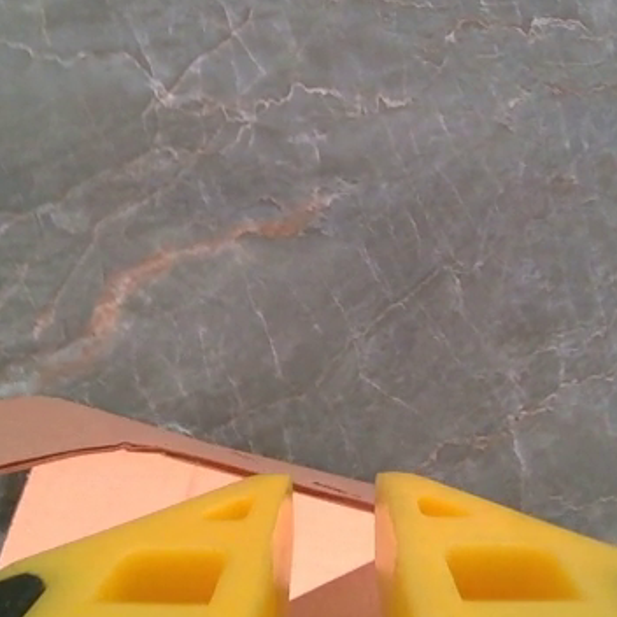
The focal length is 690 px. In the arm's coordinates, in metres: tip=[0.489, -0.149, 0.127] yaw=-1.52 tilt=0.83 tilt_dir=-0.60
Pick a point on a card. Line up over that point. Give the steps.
Card: pixel (107, 491)
Going straight down, the gripper lands at: (115, 442)
Error right in the image ≈ -0.002 m
Error up in the image ≈ -0.012 m
Image right, in the arm's axes = (cos(yaw), sin(yaw)) = (cos(-1.52), sin(-1.52)) = (0.051, -0.999)
Image up, in the arm's axes = (-sin(yaw), cos(yaw)) = (0.999, 0.051)
Move = error right × image right + error up × image up = -0.002 × (0.051, -0.999) + (-0.012) × (0.999, 0.051) = (-0.012, 0.001) m
Goal = tip + move = (0.489, -0.149) + (-0.012, 0.001) = (0.477, -0.148) m
Length of the move = √((-0.012)² + 0.001²) = 0.012 m
Lined up before moving (within 0.02 m)? 0.012 < 0.02, so yes
